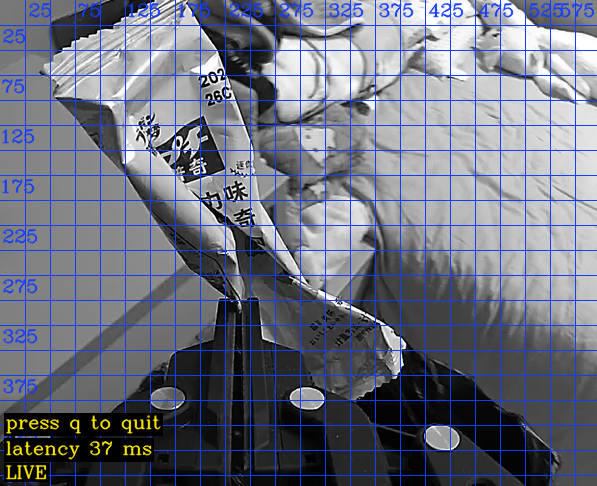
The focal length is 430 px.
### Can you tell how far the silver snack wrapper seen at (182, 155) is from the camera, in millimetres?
About 103 mm from the camera.

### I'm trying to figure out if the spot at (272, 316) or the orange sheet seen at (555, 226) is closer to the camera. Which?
Looks like the spot at (272, 316).

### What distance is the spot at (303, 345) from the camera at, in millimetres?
Depth: 132 mm.

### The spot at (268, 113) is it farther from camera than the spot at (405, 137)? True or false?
false

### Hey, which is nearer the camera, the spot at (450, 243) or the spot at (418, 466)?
That's the spot at (418, 466).

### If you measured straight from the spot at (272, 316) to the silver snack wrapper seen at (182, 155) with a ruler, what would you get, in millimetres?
They're about 55 mm apart.

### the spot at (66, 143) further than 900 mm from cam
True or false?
false

